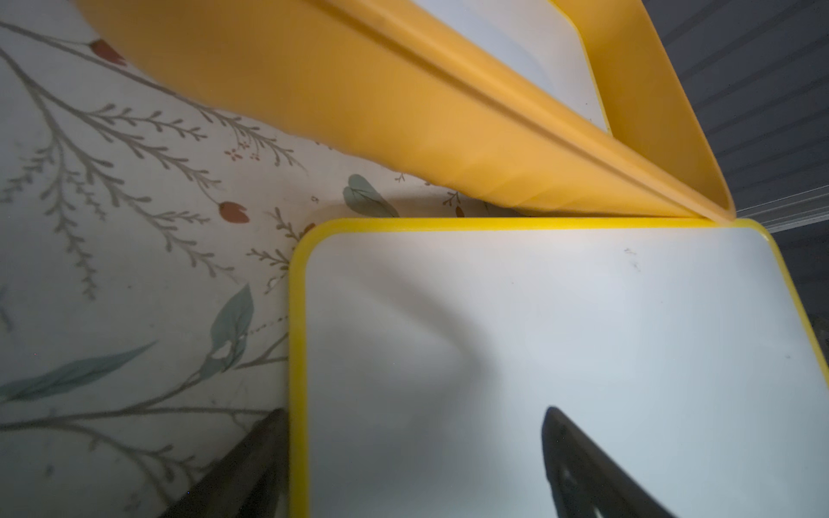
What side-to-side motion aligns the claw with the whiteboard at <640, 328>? right 11.0 cm
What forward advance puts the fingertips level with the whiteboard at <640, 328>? around 4.9 cm
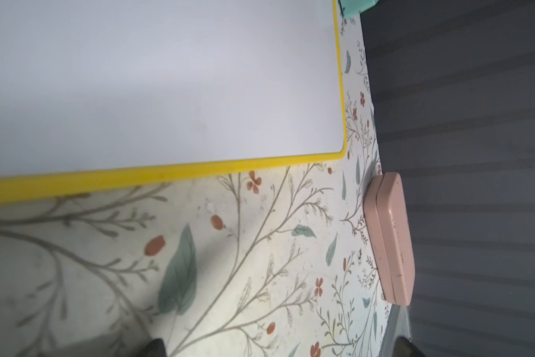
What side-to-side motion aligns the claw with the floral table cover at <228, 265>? left 2.3 cm
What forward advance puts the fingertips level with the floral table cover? around 3.8 cm
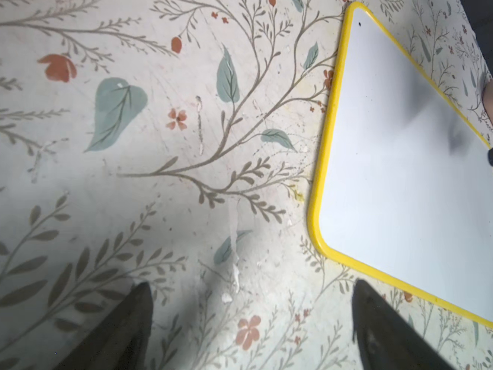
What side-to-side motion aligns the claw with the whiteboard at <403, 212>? right 12.8 cm
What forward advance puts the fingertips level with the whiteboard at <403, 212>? around 10.2 cm
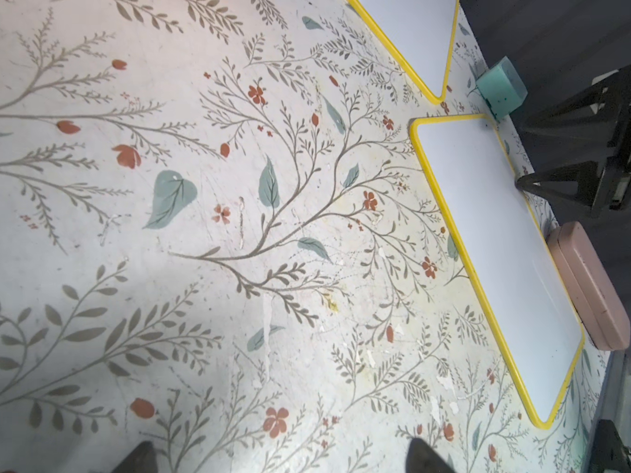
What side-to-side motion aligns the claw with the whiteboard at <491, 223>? right 23.3 cm
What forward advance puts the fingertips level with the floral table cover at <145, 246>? around 6.8 cm
